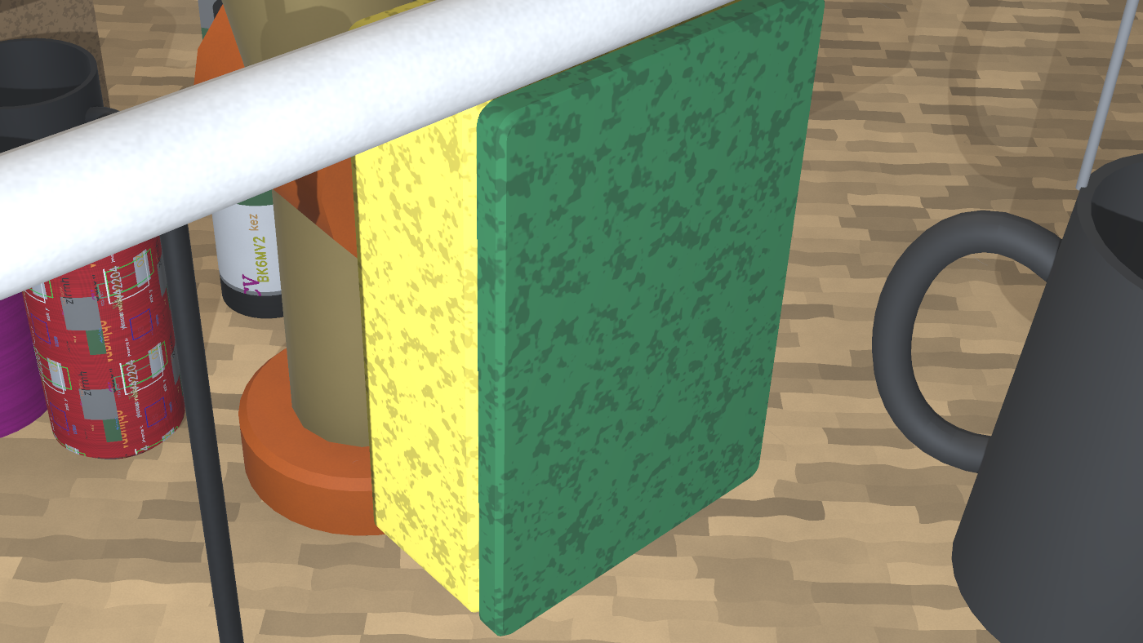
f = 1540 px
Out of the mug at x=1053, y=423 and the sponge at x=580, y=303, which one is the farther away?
The mug
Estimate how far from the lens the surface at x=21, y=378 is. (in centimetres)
Approximately 72.8 centimeters
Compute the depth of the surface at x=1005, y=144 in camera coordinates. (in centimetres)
Approximately 99.6 centimeters
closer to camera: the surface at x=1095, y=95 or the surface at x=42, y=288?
The surface at x=42, y=288
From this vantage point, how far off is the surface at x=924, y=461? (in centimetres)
Approximately 74.6 centimeters
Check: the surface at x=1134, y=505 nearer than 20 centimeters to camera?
No
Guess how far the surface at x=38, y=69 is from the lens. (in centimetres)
Approximately 86.5 centimeters
